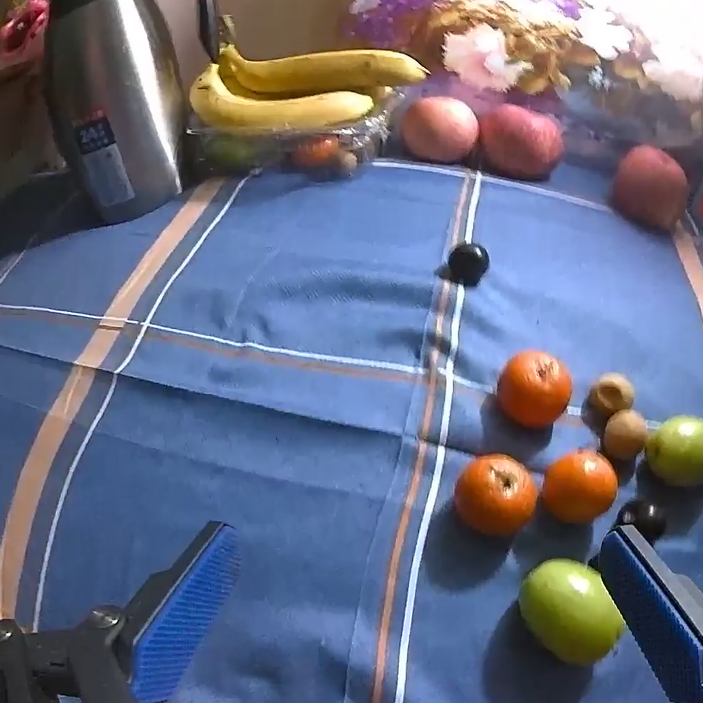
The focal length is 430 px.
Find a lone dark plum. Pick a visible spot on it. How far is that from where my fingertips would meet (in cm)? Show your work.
Where the fingertips would meet: at (415, 510), depth: about 13.1 cm
Lone dark plum: at (468, 263), depth: about 27.3 cm
Forward = object depth - fingertip depth = 27.3 - 13.1 = 14.2 cm
Right of the fingertips: about 3.4 cm
Down from the fingertips: about -12.3 cm
Distance = sqrt(forward^2 + right^2 + down^2) = sqrt(14.2^2 + 3.4^2 + (-12.3)^2) = 19.1 cm
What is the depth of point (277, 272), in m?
0.272
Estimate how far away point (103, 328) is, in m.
0.242
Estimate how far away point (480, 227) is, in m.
0.313
